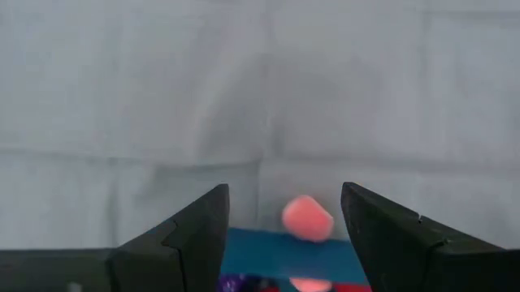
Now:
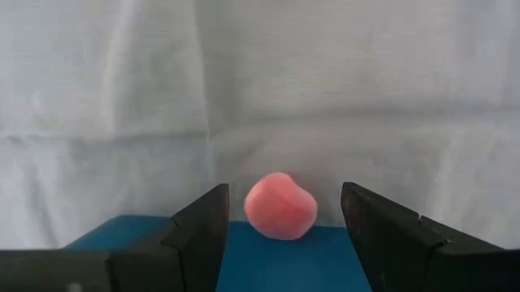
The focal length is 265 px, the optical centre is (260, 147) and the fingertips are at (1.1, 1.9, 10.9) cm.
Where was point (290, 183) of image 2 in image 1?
[313, 203]
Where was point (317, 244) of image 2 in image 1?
[328, 250]
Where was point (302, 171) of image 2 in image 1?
[321, 196]
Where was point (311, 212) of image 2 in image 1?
[327, 226]
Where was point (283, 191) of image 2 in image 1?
[309, 208]
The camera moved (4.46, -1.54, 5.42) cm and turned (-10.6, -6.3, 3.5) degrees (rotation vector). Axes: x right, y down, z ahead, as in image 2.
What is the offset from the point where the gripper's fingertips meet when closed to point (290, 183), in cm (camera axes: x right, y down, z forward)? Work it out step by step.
In image 1: (313, 203)
Lens distortion: small
With the camera's turn undone = (313, 203) rotated by (10.6, 6.3, -3.5) degrees = (345, 150)
Parallax in x = 345 − 290 = 55 px
Pixels from centre = 345 − 260 = 85 px
Depth = (focal length × move right − pixels from centre × move ahead) ÷ parallax = (265 × 4.46 − 85 × 5.42) ÷ 55 = (1181.9 − 460.7) ÷ 55 = 721.2 ÷ 55 = 13.1 cm
Right of the camera = (x − centre x) × depth ÷ focal length = (290 − 260) × 13.1 ÷ 265 = 1.5 cm
Down from the camera = (y − centre y) × depth ÷ focal length = (183 − 147) × 13.1 ÷ 265 = 1.8 cm
From the fingertips = (right, down, depth) − fingertips = (1.5, 1.8, 13.1) − (1.1, 1.9, 10.9) = (0.4, -0.1, 2.2) cm
Between the fingers? no
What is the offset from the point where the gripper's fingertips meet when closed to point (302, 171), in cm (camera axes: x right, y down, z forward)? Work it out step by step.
In image 1: (321, 196)
Lens distortion: small
With the camera's turn undone = (321, 196) rotated by (10.6, 6.3, -3.5) degrees = (353, 142)
Parallax in x = 353 − 302 = 51 px
Pixels from centre = 353 − 260 = 93 px
Depth = (focal length × move right − pixels from centre × move ahead) ÷ parallax = (265 × 4.46 − 93 × 5.42) ÷ 51 = (1181.9 − 504.06) ÷ 51 = 677.84 ÷ 51 = 13.3 cm
Right of the camera = (x − centre x) × depth ÷ focal length = (302 − 260) × 13.3 ÷ 265 = 2.1 cm
Down from the camera = (y − centre y) × depth ÷ focal length = (171 − 147) × 13.3 ÷ 265 = 1.2 cm
From the fingertips = (right, down, depth) − fingertips = (2.1, 1.2, 13.3) − (1.1, 1.9, 10.9) = (1.0, -0.7, 2.4) cm
Between the fingers? no
